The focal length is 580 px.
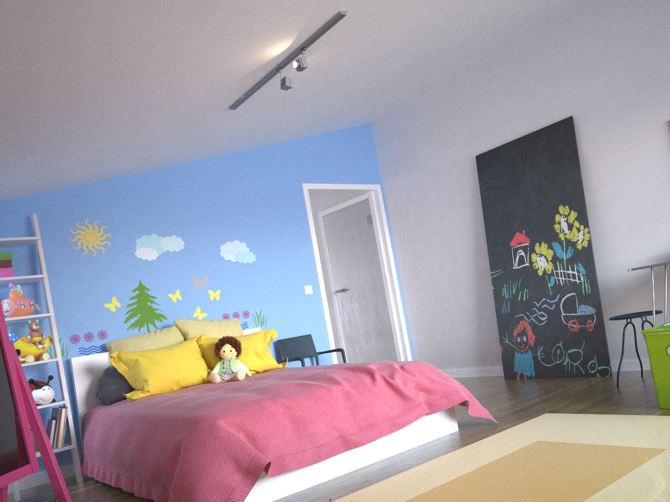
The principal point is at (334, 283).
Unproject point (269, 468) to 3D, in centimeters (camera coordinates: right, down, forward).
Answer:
(-28, 80, 249)

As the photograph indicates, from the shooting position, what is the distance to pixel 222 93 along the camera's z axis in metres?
3.47

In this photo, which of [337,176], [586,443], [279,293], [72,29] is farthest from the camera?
[337,176]

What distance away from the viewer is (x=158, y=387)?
12.5ft

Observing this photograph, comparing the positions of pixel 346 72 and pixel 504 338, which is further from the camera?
pixel 504 338

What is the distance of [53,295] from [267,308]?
176 cm

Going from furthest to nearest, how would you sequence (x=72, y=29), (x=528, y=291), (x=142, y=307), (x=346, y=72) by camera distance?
(x=528, y=291) > (x=142, y=307) > (x=346, y=72) > (x=72, y=29)

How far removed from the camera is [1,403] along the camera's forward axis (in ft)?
7.38

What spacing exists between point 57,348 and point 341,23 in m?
2.76

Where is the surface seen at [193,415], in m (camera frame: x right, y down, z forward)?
(-0.65, 0.61, 2.66)

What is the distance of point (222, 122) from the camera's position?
162 inches

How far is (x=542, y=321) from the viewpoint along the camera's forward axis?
4.72 m

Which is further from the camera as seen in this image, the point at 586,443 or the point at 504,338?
the point at 504,338

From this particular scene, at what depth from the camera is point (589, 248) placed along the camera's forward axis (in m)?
4.40

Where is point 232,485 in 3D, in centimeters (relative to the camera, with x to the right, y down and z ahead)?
(-42, 82, 235)

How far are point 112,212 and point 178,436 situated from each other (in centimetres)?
249

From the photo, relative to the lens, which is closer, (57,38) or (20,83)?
(57,38)

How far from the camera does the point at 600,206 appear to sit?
14.6 feet

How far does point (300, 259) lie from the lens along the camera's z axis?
217 inches

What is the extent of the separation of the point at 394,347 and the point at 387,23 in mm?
3665

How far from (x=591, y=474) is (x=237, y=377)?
235 centimetres

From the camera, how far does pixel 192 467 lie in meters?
2.40

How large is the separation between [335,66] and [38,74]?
1946 mm
